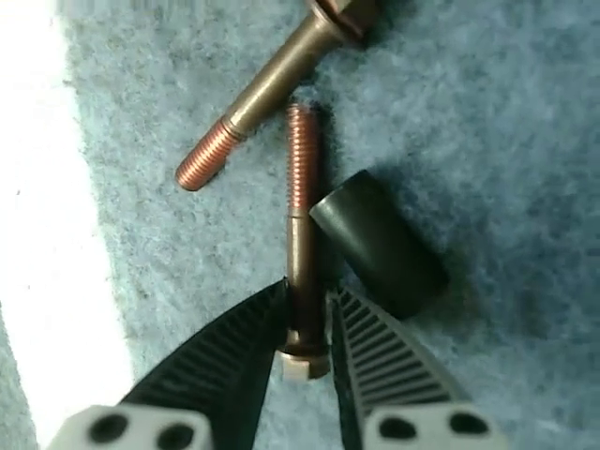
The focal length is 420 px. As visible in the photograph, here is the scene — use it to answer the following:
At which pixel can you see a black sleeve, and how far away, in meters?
(380,244), 0.101 meters

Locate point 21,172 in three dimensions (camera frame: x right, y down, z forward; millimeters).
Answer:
(-113, -21, 172)

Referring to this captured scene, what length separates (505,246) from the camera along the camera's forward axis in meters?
0.101

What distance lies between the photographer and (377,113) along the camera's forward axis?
107 millimetres

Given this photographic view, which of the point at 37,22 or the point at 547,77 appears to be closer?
the point at 547,77

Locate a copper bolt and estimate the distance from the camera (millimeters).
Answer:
(304,197), 114 millimeters

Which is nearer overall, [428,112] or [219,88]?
[428,112]

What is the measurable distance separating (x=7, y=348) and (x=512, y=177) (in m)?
0.235

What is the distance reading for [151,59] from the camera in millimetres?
132

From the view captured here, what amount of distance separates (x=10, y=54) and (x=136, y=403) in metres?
0.148

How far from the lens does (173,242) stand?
14.6 centimetres

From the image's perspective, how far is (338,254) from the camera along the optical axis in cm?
12.0

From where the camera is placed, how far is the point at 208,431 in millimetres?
72

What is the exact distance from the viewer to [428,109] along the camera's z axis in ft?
0.332

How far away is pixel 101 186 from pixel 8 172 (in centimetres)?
5.4

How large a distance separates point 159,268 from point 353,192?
0.276 ft

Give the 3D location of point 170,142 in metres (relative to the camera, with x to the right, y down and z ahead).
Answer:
(-0.042, -0.027, 0.136)

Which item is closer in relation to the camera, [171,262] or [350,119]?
[350,119]

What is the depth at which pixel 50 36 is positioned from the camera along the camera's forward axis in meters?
0.149
